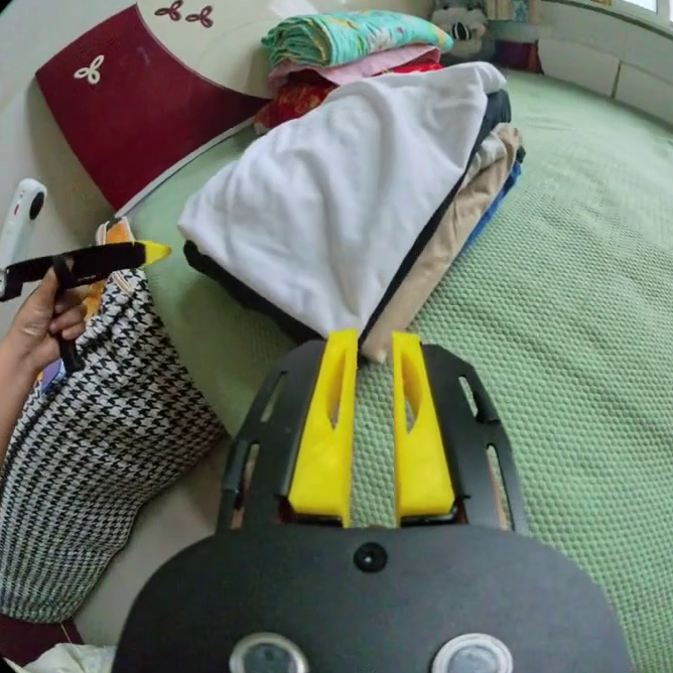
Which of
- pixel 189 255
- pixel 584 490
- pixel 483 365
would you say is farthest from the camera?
pixel 189 255

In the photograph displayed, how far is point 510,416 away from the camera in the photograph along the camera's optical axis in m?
0.174

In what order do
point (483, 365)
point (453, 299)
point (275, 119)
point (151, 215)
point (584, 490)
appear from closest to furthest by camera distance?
1. point (584, 490)
2. point (483, 365)
3. point (453, 299)
4. point (151, 215)
5. point (275, 119)

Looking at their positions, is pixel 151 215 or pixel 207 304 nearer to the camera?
pixel 207 304

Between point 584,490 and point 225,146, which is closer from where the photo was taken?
point 584,490

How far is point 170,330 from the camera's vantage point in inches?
15.11

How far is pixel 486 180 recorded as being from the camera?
0.732 feet

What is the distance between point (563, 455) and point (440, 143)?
0.275 metres

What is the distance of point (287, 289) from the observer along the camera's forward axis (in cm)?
22.0

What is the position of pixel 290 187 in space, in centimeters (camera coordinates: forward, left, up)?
(23.6, 4.5, 13.3)

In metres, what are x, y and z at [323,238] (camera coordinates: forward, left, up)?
(0.222, 0.012, 0.079)

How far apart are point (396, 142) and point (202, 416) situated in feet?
2.187

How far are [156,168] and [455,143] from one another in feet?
2.489

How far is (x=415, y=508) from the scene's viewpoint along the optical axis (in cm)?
5.7

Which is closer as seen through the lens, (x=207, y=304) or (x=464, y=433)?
(x=464, y=433)

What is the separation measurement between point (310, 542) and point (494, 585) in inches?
1.44

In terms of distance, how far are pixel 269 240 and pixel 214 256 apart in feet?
0.199

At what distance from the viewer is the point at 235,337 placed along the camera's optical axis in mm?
312

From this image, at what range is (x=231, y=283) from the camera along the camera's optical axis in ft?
0.842

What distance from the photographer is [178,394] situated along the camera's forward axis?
571mm

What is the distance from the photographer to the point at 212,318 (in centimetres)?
33.9

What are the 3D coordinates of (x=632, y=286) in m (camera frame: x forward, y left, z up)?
(0.175, -0.290, 0.054)

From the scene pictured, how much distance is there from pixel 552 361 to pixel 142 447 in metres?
0.753
